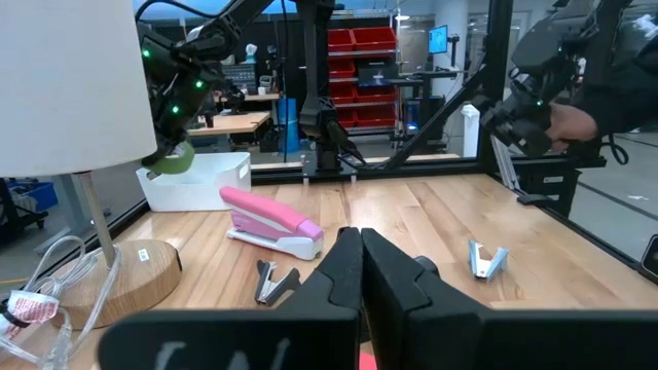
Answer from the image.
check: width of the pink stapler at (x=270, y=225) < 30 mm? No
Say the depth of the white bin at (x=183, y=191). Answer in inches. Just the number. 24.1
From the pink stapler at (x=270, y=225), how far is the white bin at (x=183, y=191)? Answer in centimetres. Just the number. 23.6
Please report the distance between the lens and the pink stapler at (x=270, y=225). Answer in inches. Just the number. 18.7
